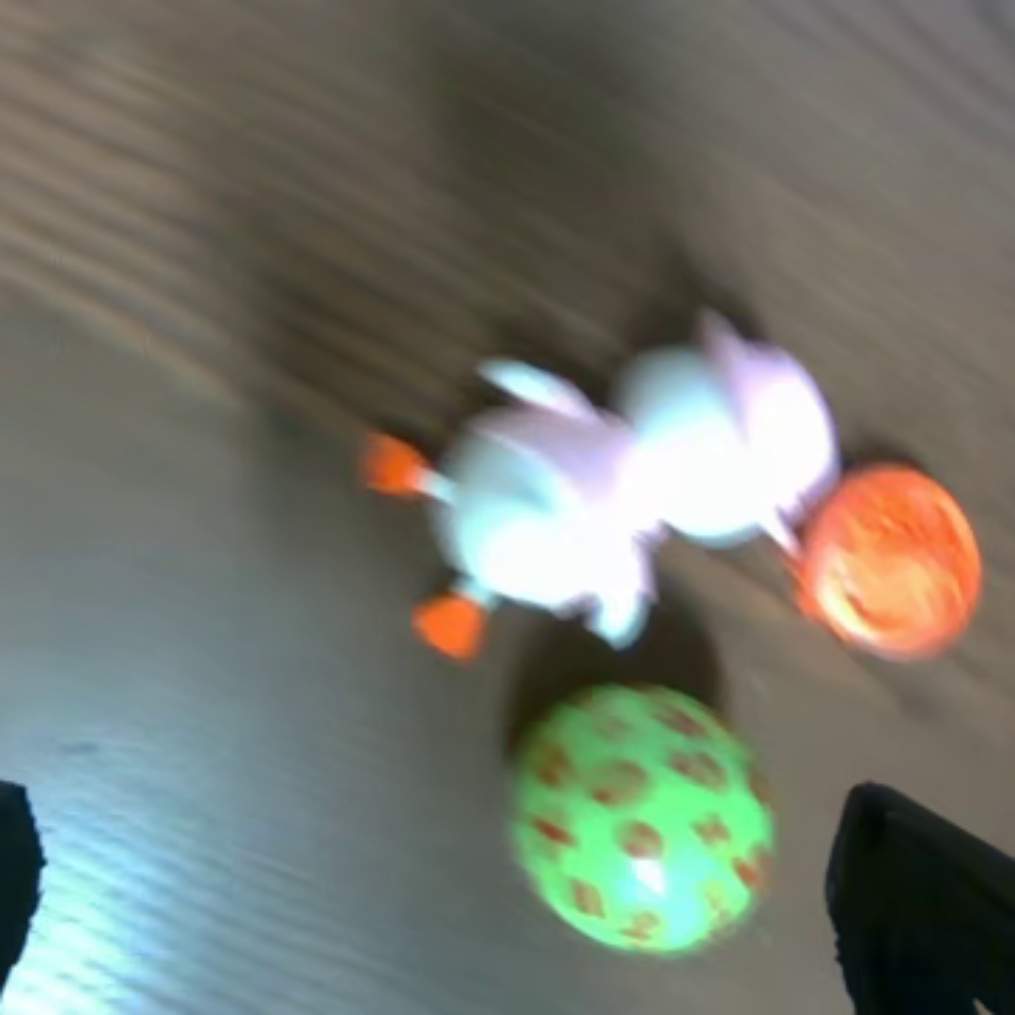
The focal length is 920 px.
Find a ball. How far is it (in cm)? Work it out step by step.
Location: (641, 819)
Endpoints: (640, 686), (640, 951)
Span in pixels = 951 - 686 = 265 px
True span ≈ 6.3 cm
Distance = focal length * true span / span in pixels = 920 * 6.3 / 265 = 21.9 cm
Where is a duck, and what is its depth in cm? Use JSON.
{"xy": [607, 483], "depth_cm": 23.7}
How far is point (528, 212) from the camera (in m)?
0.28
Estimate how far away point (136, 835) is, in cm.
25.3
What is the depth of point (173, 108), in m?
0.26
